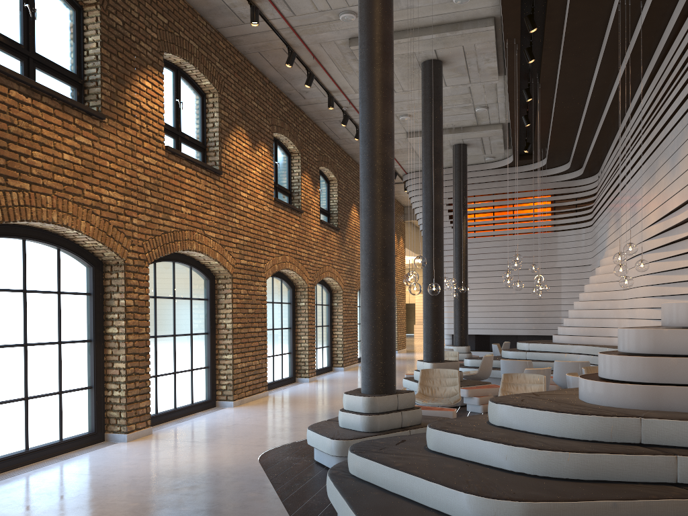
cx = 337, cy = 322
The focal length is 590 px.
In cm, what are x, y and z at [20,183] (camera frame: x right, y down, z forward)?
(-307, -134, 574)

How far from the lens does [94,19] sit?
22.6ft

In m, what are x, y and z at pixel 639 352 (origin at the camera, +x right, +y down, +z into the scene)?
(2.07, 0.21, 4.06)

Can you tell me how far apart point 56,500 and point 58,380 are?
2086 mm

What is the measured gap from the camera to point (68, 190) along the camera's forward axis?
634 centimetres

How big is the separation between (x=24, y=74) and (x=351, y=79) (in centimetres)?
683

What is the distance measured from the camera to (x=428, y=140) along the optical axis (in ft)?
34.1

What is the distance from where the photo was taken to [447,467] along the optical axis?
12.5 feet

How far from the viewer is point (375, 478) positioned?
4.02 m

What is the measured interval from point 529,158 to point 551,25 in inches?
323

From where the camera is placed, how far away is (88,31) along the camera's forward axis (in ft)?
22.6

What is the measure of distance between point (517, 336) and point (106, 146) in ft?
48.3

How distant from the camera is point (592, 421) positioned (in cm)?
370

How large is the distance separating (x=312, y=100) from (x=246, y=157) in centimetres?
301

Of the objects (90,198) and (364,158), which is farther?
(90,198)

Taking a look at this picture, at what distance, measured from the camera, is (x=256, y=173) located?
1096cm

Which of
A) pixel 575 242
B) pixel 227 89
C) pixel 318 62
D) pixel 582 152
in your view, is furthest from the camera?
pixel 575 242

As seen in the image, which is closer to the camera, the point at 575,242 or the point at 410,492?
the point at 410,492

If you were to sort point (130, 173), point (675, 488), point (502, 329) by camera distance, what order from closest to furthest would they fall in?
point (675, 488) < point (130, 173) < point (502, 329)

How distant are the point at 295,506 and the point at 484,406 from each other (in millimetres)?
5178

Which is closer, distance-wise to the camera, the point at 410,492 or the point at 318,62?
the point at 410,492

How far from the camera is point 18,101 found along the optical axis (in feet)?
18.8

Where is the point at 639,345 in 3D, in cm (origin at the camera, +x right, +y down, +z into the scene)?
(207, 16, 406)
